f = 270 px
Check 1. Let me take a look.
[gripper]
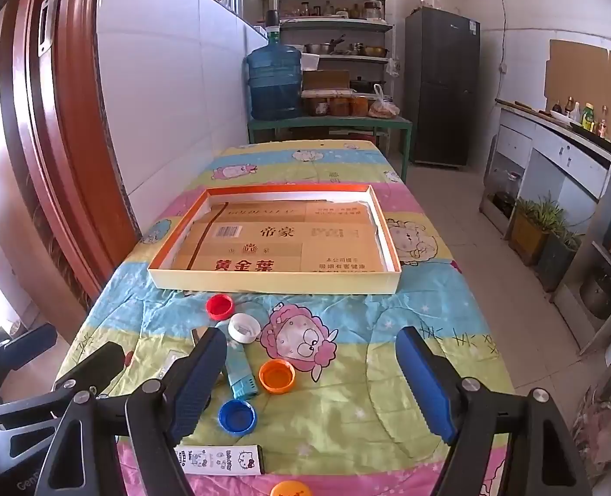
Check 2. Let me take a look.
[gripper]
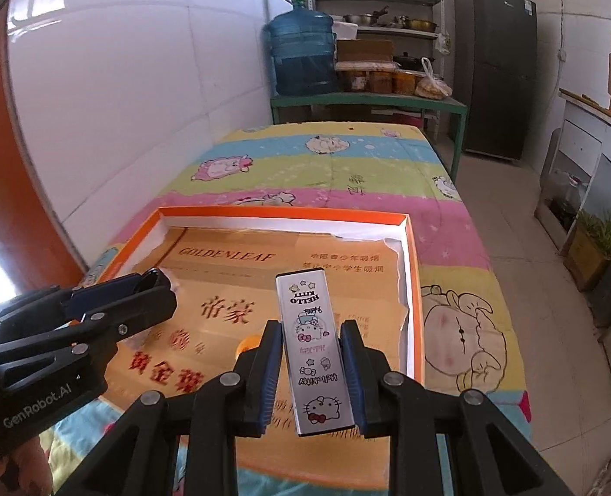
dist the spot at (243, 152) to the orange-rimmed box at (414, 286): 0.4 metres.
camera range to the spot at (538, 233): 1.0 metres.
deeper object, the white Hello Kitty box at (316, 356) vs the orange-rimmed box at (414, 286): The orange-rimmed box.
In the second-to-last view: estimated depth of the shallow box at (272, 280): 0.3 metres.
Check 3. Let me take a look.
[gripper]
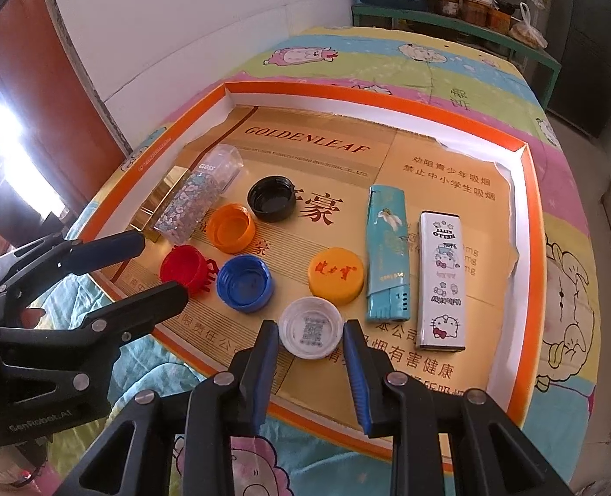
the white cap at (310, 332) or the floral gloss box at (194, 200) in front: The white cap.
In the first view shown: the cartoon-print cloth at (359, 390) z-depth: 0.2 metres.
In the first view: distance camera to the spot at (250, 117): 1.2 metres.
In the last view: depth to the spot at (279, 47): 0.4 metres.
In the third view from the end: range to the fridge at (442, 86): 1.7 metres.
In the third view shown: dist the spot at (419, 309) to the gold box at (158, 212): 0.2 metres.
